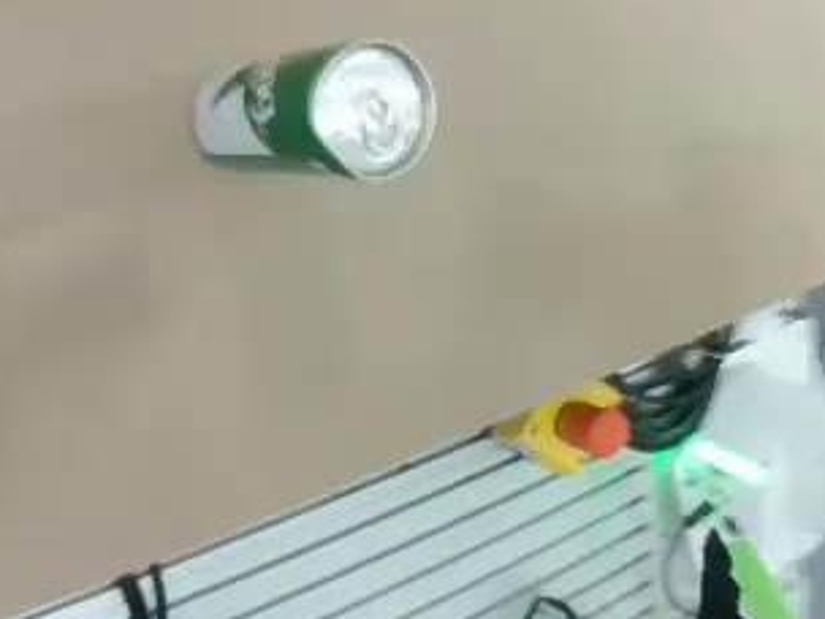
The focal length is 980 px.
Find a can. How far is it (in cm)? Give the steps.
Location: (346, 109)
Endpoints: (316, 50), (316, 166)
Span in pixels = 166 − 50 = 116 px
Physical span ≈ 4.4 cm
Distance from the camera = focal length × physical span / span in pixels = 980 × 4.4 / 116 = 37.2 cm
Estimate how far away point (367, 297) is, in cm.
52.1
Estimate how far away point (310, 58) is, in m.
0.36
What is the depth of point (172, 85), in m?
0.44
